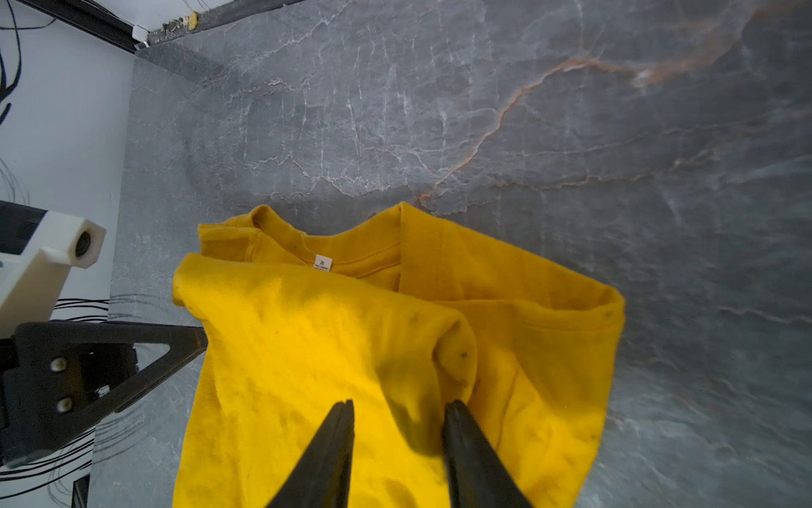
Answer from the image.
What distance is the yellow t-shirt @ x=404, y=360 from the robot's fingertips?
0.6in.
